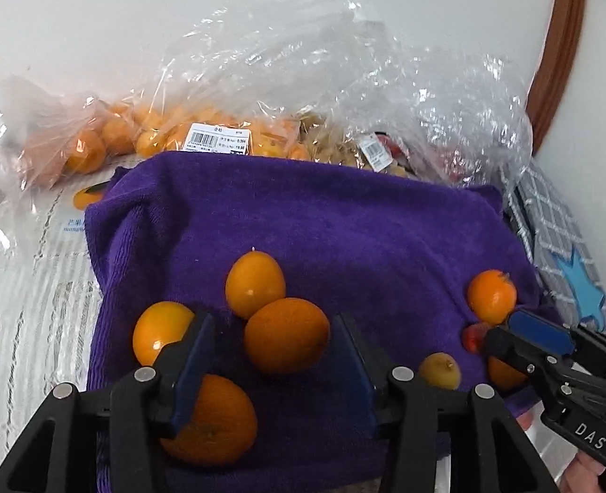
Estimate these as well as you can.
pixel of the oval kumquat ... [253, 283]
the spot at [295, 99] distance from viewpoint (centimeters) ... 27.5
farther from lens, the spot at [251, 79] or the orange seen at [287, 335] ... spot at [251, 79]
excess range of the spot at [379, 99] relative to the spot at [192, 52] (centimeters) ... 6.2
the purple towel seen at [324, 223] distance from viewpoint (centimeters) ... 22.7
